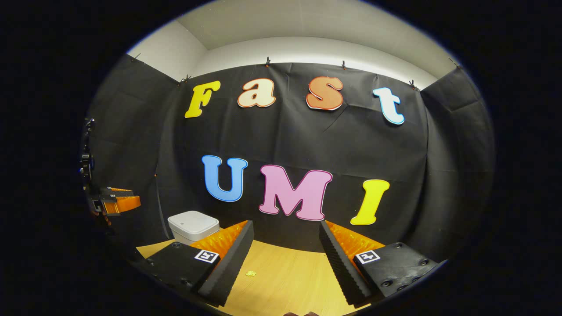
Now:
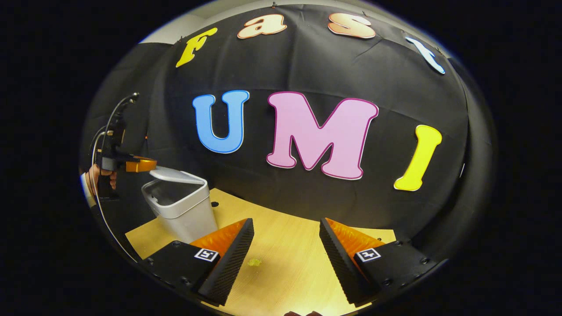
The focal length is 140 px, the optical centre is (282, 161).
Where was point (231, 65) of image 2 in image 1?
[234, 135]
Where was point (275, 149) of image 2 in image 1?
[265, 202]
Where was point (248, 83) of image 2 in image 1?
[246, 154]
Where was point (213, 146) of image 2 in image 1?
[218, 195]
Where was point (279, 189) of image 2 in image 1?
[266, 228]
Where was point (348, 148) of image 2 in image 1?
[312, 201]
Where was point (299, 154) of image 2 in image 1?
[281, 206]
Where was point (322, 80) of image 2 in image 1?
[296, 156]
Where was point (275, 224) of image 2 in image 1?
[264, 251]
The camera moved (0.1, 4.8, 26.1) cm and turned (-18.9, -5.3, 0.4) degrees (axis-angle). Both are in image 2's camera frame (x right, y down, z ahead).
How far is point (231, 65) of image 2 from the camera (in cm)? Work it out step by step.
Same point in image 1: (234, 135)
Lens distortion: too large to triangulate
Estimated depth ~ 42.5 cm
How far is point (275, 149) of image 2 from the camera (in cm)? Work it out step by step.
Same point in image 1: (265, 202)
Lens distortion: too large to triangulate
Estimated depth ~ 51.4 cm
